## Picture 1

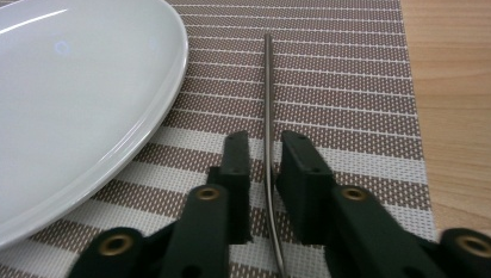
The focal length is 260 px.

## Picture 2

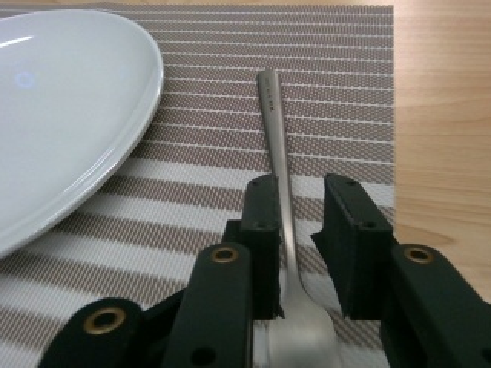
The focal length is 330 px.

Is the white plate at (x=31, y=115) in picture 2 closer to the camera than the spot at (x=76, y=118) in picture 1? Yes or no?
No
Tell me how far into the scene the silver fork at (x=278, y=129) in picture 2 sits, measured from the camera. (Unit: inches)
6.4 inches
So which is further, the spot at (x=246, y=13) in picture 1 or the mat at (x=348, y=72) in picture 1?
The spot at (x=246, y=13) in picture 1
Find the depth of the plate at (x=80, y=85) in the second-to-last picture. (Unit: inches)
6.3 inches
